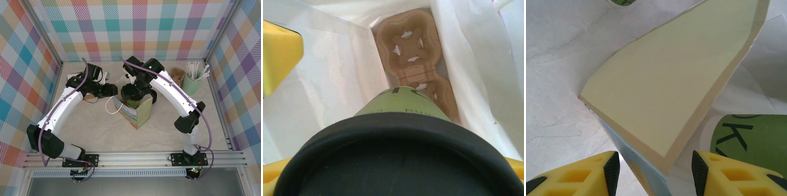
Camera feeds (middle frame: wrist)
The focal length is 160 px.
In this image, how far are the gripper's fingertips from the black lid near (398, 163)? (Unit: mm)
approximately 46 mm
